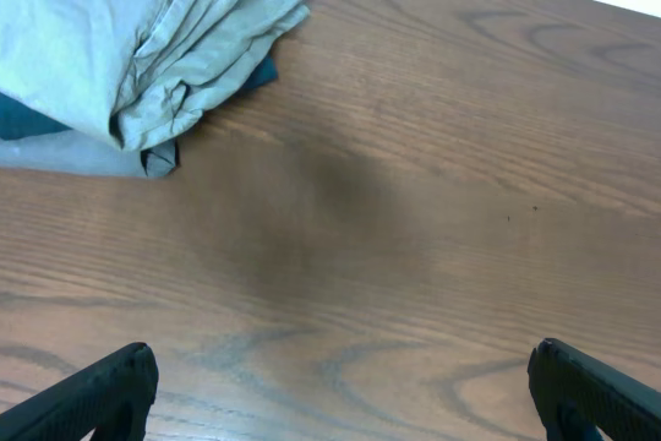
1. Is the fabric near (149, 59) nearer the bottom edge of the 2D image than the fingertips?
no
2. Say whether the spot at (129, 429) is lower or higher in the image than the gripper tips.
lower
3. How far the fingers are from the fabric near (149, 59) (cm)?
31.4
